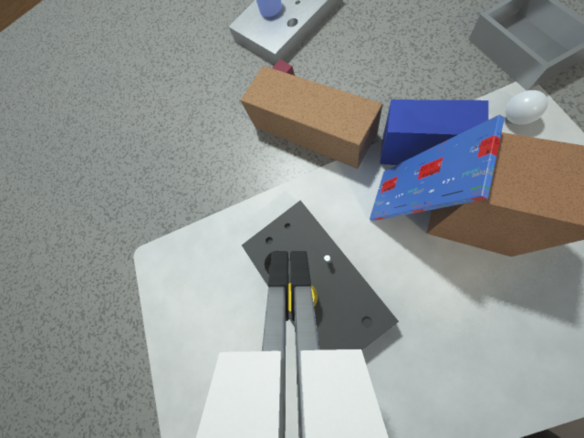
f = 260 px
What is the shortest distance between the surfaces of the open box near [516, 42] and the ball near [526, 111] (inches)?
Around 1.0 inches
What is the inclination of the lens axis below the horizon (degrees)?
Around 70°
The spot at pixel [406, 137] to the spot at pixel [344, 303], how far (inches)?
Around 8.0 inches
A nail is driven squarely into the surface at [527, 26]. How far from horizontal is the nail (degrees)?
Around 89°
